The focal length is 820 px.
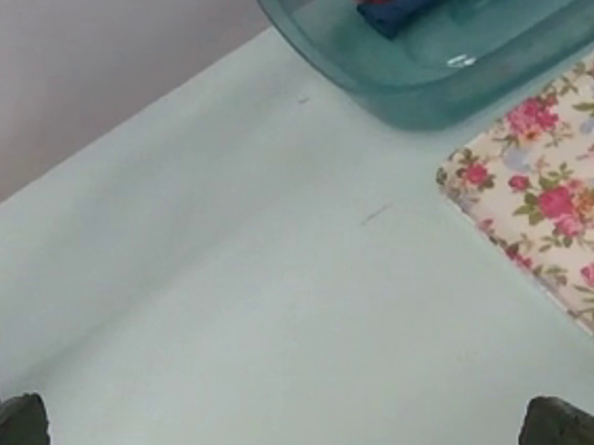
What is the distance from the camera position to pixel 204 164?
68.5 centimetres

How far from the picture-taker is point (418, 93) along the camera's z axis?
580 millimetres

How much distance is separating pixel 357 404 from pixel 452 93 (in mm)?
225

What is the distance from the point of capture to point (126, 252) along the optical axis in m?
0.66

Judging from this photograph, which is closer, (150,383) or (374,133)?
(150,383)

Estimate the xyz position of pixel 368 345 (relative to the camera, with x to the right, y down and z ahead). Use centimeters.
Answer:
(4.7, 8.1, 53.6)

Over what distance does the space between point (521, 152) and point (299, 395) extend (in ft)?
0.76

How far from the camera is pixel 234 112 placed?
0.71 m

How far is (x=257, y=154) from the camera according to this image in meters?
0.67

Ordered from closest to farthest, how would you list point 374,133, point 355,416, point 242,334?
point 355,416
point 242,334
point 374,133

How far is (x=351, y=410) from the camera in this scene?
513 millimetres

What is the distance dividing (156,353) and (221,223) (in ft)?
0.38

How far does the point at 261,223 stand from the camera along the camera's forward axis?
0.63 metres

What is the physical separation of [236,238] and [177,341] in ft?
0.30

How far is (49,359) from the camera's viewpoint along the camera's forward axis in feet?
2.04

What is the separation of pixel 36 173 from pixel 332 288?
36.9 centimetres

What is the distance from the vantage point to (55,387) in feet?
1.98

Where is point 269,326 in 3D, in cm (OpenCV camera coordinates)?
(-1.9, 7.3, 57.0)

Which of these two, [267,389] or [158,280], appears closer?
[267,389]

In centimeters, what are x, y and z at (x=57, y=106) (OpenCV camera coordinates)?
(-21.8, -10.5, 76.3)

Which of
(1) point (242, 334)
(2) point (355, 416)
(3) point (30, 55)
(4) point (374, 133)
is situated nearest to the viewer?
(2) point (355, 416)

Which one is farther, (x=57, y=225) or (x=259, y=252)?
(x=57, y=225)

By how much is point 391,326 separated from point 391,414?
0.06 meters
